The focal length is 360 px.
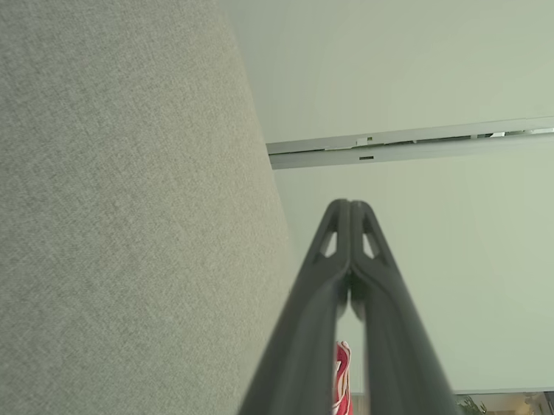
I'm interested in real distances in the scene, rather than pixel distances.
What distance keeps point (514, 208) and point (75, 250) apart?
0.93 meters

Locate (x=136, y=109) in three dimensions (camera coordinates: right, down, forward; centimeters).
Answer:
(-8.7, -6.2, 24.0)

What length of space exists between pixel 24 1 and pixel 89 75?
0.139ft

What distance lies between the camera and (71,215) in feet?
0.64

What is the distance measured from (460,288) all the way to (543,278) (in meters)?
0.23

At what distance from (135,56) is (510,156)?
0.81m

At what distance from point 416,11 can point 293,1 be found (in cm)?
24.1

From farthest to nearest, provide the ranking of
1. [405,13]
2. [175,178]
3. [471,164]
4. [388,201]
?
[388,201] → [471,164] → [405,13] → [175,178]

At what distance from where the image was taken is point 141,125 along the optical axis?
243mm

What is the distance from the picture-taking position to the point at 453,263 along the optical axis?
964 millimetres

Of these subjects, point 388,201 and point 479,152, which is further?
point 388,201

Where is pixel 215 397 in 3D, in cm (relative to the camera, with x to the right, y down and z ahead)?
(-4.9, 15.8, 31.3)

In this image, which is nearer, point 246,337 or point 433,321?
point 246,337

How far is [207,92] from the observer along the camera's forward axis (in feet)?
1.07

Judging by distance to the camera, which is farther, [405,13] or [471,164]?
[471,164]

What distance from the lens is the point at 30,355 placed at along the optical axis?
177 mm

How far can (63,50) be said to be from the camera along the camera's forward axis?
0.630ft

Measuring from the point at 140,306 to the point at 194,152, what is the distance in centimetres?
12.3

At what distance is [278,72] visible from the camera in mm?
781

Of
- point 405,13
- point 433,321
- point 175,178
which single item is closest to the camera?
point 175,178

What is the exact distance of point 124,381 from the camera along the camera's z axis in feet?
0.73

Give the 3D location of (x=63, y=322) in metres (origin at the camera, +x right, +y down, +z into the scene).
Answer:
(-0.101, 0.055, 0.191)

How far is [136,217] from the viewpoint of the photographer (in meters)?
0.24
